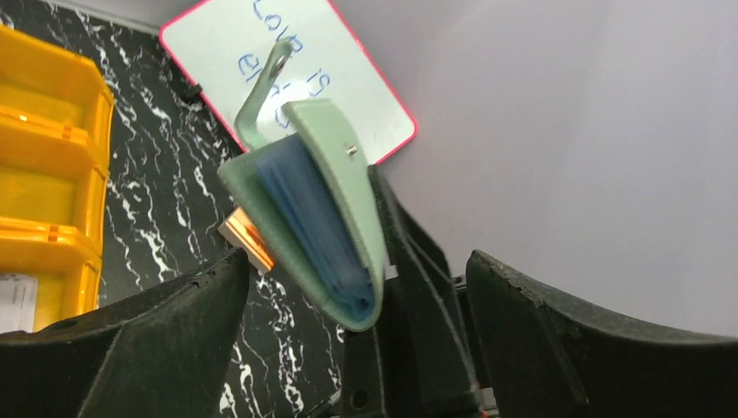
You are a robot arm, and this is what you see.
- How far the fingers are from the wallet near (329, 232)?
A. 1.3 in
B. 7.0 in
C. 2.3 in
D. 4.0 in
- A
